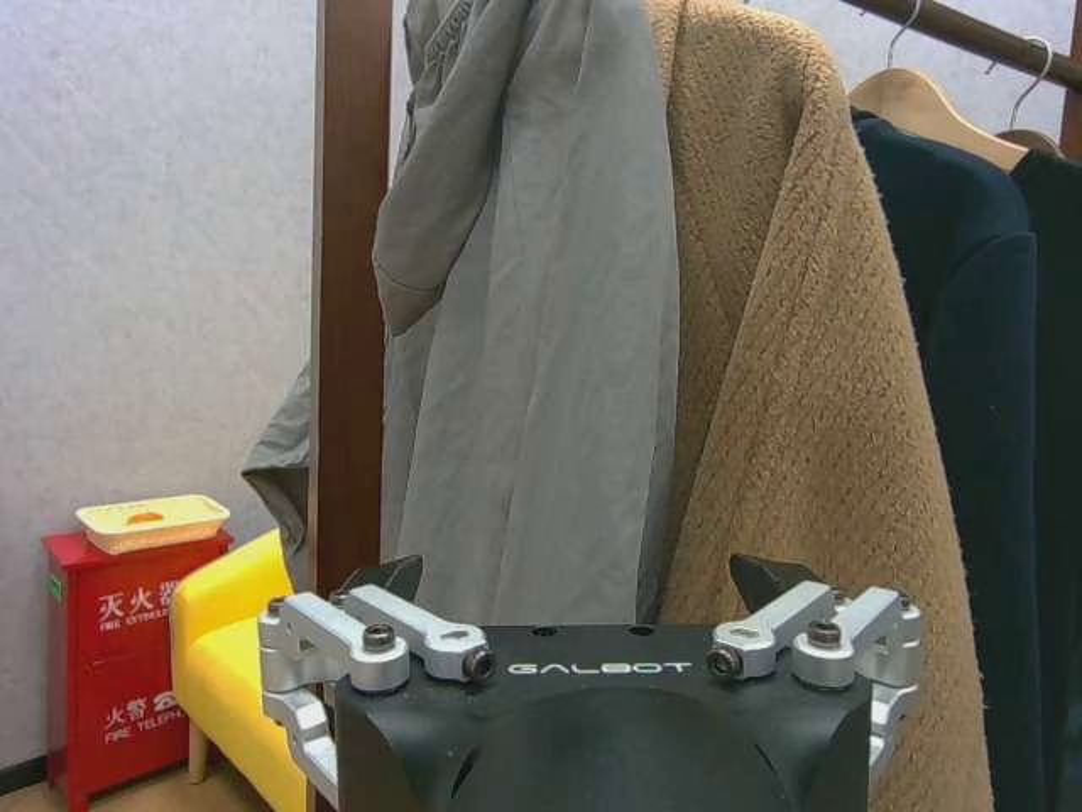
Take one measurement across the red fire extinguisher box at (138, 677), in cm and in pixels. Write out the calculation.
True size ≈ 54.4 cm
Opposite edges: (137, 551), (140, 774)
Size in the image = √((140 − 137)² + (774 − 551)²) = 223 px
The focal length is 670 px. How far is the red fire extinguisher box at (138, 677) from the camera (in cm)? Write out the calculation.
Distance = focal length × true size ÷ size in the image = 670 × 54.4 ÷ 223 = 163.4 cm
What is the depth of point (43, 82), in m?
1.463
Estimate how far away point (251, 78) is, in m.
1.776
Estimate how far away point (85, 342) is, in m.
1.568
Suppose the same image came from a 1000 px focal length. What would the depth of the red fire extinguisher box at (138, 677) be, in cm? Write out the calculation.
Distance = focal length × true size ÷ size in the image = 1000 × 54.4 ÷ 223 = 243.9 cm
